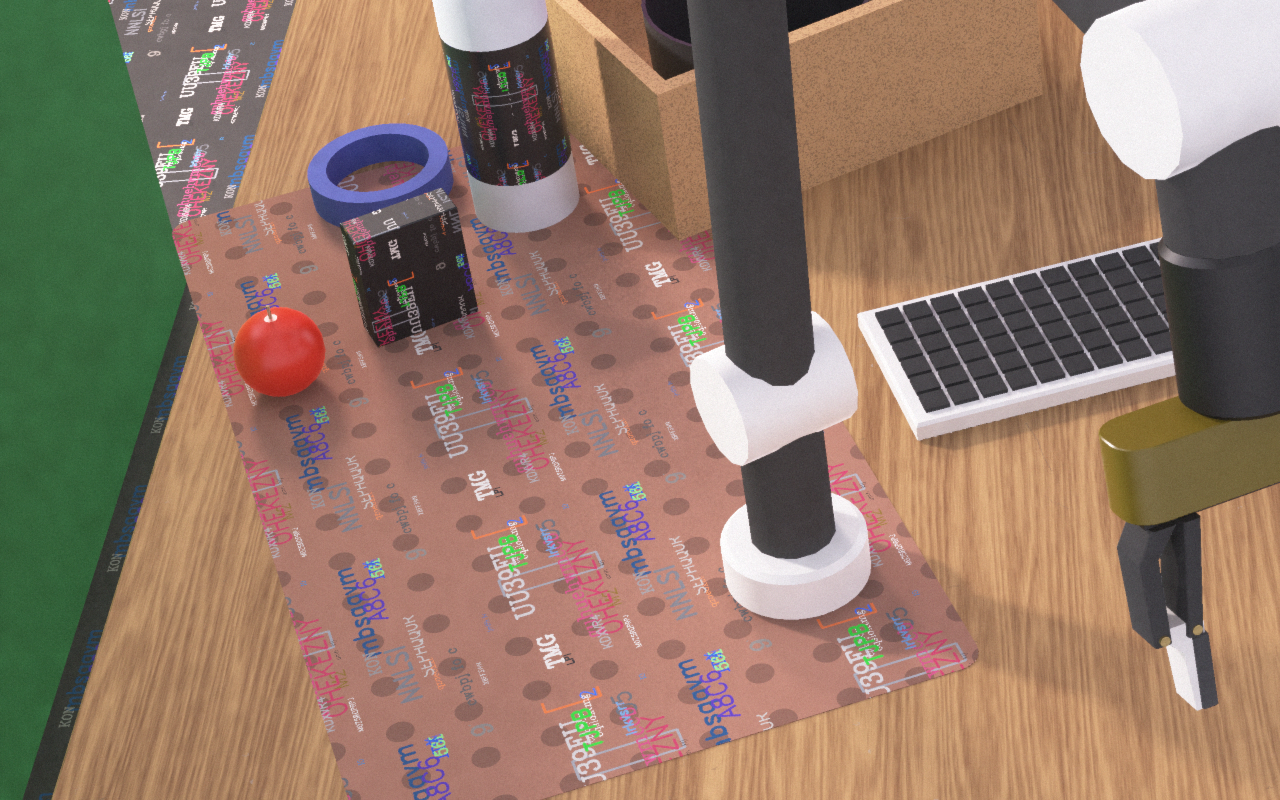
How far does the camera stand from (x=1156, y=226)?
2.003m

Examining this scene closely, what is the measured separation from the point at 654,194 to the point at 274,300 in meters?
0.276

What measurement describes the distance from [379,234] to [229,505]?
210 millimetres

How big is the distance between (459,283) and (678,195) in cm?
16.5

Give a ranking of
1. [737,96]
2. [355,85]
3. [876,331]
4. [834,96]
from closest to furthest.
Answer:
[737,96]
[876,331]
[834,96]
[355,85]

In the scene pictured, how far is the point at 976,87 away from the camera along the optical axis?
2.119 metres

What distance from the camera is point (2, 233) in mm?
2632

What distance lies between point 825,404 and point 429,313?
1.421 feet

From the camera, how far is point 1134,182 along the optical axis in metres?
2.048

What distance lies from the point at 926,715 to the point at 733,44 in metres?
0.409

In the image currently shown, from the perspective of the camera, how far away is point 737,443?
5.465 ft

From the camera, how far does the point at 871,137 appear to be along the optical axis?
2097mm

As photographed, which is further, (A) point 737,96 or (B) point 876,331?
(B) point 876,331

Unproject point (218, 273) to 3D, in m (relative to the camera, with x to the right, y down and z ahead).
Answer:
(-0.300, -0.090, 2.110)

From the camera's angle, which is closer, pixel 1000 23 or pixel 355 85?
pixel 1000 23

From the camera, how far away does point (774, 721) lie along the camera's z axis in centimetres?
167.4

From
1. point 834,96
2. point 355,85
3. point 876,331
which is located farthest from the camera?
point 355,85

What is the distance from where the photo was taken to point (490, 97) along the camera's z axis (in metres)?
2.032

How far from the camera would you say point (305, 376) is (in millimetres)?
1959

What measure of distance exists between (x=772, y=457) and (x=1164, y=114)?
1.958ft

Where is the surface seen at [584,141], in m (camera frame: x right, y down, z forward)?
(-0.041, -0.190, 2.173)

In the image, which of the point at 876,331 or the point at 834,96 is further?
the point at 834,96

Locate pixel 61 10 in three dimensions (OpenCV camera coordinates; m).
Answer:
(-0.554, -0.373, 2.835)
